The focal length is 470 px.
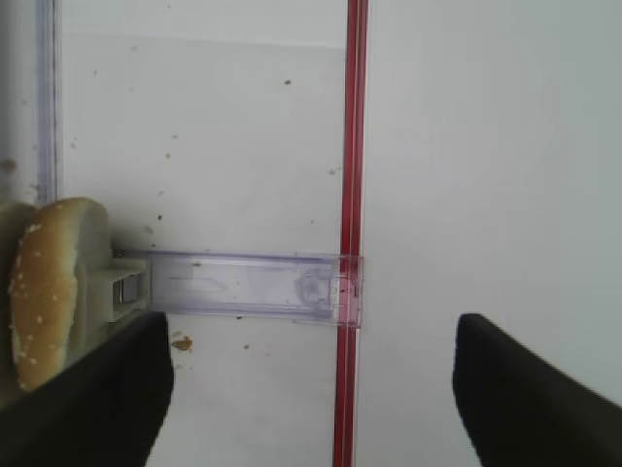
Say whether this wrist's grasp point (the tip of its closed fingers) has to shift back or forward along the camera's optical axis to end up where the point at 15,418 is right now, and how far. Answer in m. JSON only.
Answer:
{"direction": "back", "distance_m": 0.047}

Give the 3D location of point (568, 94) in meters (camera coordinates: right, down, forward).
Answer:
(0.129, -0.063, 0.242)

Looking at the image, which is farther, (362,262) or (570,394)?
(362,262)

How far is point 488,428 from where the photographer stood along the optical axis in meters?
0.099

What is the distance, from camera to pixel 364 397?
0.259m

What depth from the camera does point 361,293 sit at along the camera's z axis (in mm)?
255

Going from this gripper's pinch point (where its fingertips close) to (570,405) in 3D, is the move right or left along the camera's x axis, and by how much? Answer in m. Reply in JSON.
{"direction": "right", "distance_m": 0.042}

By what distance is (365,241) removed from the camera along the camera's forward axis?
252 mm

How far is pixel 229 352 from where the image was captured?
0.261 meters

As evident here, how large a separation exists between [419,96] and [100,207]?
0.543 ft

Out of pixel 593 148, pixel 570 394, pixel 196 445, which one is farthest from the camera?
pixel 196 445

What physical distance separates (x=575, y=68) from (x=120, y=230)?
25.1cm

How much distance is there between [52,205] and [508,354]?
0.175 meters

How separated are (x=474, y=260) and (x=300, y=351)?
0.105 metres

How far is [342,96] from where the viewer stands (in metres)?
0.247

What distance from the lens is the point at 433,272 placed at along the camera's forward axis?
25.2 cm

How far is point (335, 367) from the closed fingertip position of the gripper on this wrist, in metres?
0.148

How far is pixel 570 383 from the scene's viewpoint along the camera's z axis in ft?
0.278

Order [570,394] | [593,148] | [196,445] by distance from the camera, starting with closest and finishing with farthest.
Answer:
[570,394] < [593,148] < [196,445]

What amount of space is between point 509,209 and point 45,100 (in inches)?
9.89

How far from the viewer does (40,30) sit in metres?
0.252

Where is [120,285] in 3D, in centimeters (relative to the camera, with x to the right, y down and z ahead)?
(-9.1, 3.1, 22.4)

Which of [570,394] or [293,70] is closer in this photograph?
[570,394]

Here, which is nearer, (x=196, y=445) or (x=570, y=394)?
(x=570, y=394)

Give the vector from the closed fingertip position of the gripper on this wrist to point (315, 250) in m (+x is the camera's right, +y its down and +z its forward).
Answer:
(0.001, -0.016, 0.135)

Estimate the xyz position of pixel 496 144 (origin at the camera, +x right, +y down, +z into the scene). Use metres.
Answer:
(0.094, -0.038, 0.245)
